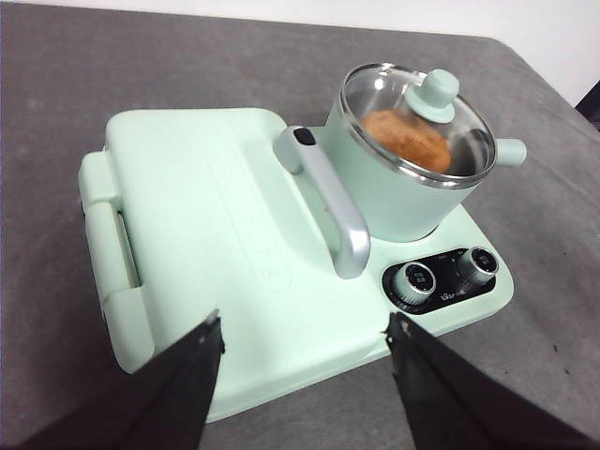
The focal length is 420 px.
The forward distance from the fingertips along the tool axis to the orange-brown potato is 28 centimetres.
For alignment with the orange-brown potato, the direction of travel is right.
